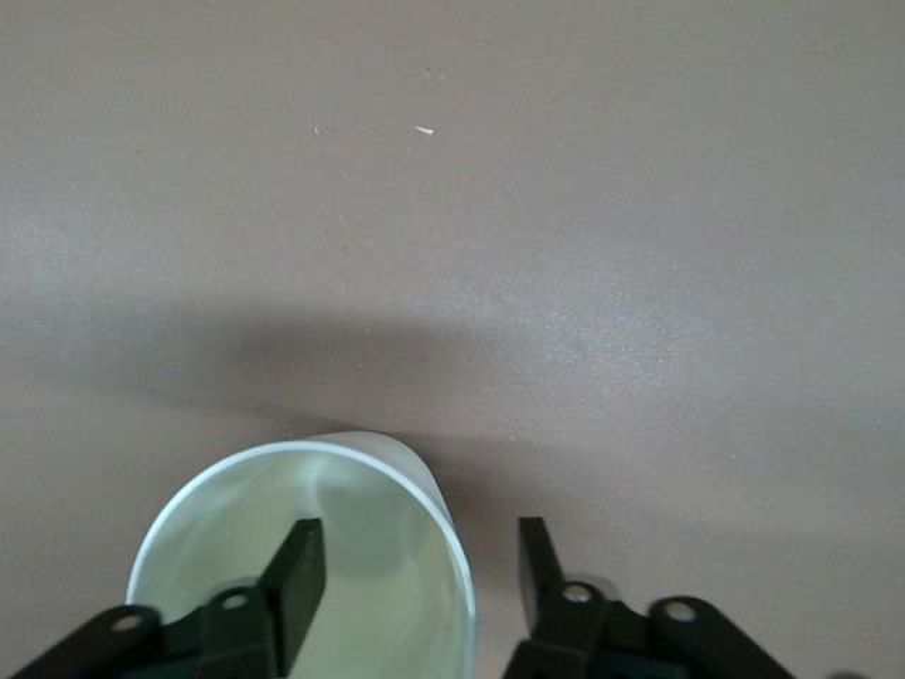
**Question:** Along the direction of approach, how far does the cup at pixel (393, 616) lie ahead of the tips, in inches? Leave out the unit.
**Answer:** 0.4

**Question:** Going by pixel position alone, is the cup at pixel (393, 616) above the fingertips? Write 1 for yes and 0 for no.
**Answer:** 0

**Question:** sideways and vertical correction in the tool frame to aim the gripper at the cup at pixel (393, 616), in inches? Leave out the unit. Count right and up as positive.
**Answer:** (-0.4, -1.2)

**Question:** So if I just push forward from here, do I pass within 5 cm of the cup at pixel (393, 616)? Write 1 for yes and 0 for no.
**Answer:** 1

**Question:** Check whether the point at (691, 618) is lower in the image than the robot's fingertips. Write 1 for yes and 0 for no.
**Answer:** 1

